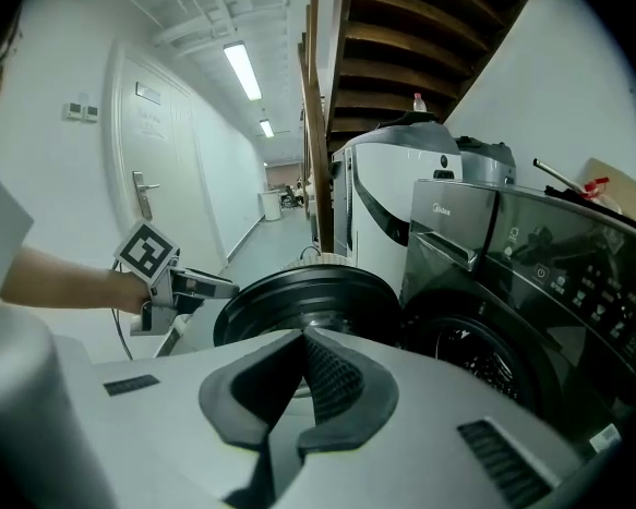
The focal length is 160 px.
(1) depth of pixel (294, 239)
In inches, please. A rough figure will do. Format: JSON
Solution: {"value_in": 98}
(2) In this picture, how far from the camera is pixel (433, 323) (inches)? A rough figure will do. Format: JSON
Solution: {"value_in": 13}
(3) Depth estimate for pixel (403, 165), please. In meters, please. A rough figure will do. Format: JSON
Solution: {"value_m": 0.55}
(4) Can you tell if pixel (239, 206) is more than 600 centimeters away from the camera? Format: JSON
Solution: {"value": false}
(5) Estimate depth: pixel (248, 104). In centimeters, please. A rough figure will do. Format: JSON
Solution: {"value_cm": 225}
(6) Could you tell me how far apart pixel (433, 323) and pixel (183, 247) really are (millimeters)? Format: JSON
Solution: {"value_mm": 1619}
